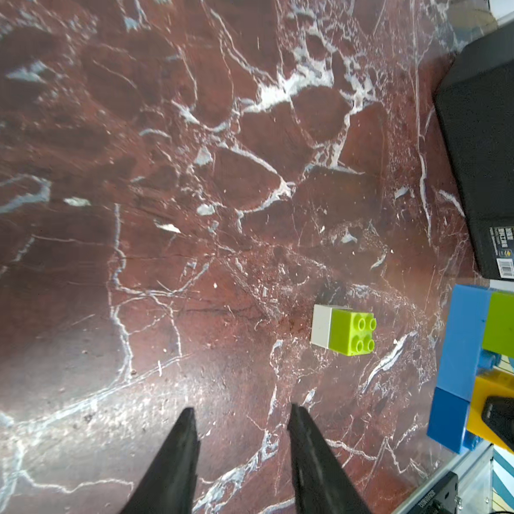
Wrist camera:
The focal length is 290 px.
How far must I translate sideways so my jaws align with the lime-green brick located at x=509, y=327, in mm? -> right 151 mm
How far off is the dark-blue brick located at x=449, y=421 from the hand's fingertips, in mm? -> approx. 164 mm
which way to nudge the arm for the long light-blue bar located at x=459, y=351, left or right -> right
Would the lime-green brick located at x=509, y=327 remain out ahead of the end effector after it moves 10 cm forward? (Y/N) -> N
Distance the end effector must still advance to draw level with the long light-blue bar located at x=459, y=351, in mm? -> approx. 72 mm
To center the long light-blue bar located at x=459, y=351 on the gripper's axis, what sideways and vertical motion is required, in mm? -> right 136 mm and down 42 mm
